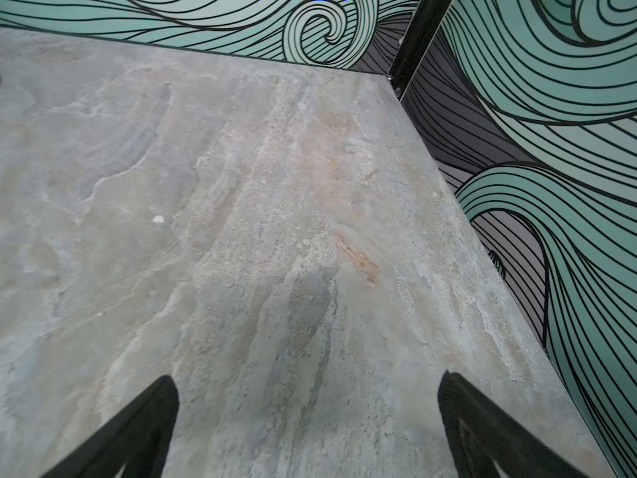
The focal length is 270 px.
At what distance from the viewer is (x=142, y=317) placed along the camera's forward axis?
6.73 inches

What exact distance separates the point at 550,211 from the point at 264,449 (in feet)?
1.114

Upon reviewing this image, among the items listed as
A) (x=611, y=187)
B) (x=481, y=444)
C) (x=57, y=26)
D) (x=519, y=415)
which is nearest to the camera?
(x=481, y=444)

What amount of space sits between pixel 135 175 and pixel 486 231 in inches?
15.74

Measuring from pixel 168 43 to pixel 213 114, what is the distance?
15.4 cm

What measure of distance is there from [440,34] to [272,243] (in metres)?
0.416

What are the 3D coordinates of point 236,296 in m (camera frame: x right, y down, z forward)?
(-0.062, 0.040, 0.198)

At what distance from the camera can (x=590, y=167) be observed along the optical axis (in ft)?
0.886

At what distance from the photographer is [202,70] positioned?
330 millimetres

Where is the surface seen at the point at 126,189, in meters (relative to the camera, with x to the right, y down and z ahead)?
(-0.162, -0.039, 0.214)

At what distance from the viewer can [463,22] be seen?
38.5 centimetres

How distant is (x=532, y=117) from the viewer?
12.32 inches

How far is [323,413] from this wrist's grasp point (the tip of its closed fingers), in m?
0.100

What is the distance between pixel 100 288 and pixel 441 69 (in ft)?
1.637

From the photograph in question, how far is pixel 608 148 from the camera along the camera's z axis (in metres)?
0.259

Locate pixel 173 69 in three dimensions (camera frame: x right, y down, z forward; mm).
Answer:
(-178, -193, 315)

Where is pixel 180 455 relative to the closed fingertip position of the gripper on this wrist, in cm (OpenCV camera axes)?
(-7.1, 6.2, 4.9)

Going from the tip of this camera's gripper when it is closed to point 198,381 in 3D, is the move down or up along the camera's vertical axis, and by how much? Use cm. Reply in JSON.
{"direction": "down", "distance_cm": 3.3}

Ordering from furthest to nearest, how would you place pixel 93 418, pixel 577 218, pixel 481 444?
pixel 577 218 > pixel 93 418 > pixel 481 444

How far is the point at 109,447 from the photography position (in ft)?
0.207

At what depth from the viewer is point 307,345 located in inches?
7.72

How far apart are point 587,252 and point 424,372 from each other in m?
0.200

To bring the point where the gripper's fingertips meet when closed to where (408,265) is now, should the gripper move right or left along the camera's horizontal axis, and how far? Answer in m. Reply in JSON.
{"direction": "right", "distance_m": 0.091}

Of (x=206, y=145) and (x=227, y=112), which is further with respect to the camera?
(x=227, y=112)

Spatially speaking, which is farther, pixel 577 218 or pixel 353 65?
pixel 353 65

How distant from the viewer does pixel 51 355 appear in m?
0.146

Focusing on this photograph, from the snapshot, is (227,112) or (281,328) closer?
(281,328)
